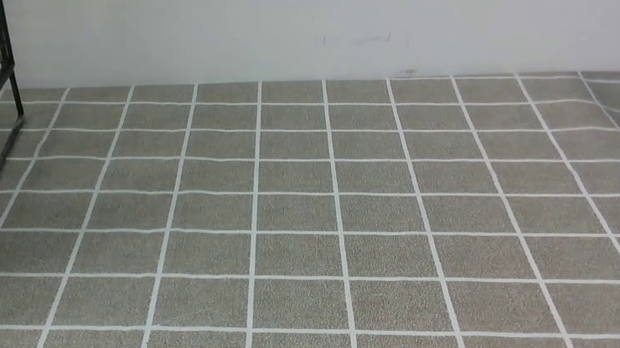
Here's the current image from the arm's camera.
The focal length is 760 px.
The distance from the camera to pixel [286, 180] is 46.5 centimeters.
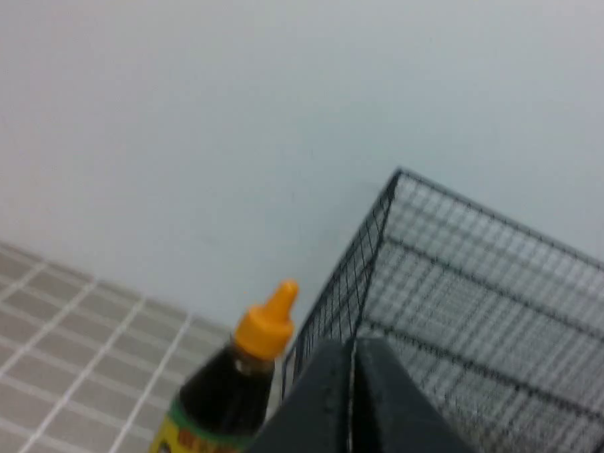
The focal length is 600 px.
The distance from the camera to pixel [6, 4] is 53.2 centimeters.
